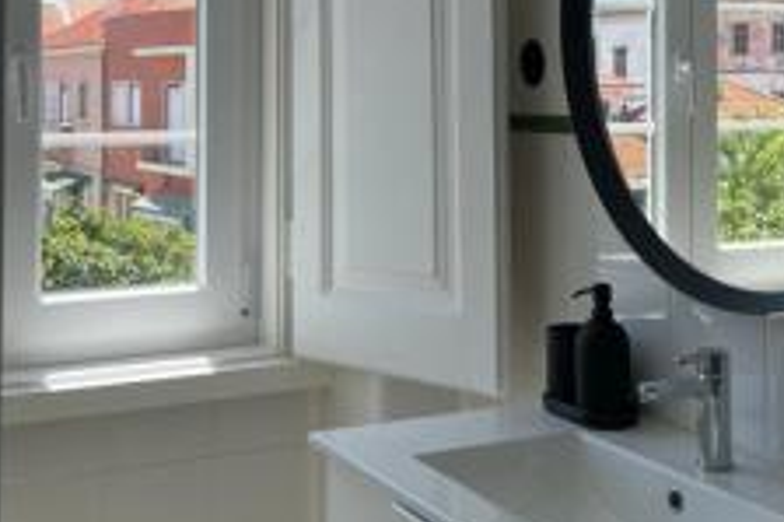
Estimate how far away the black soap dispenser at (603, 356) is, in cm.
185.3
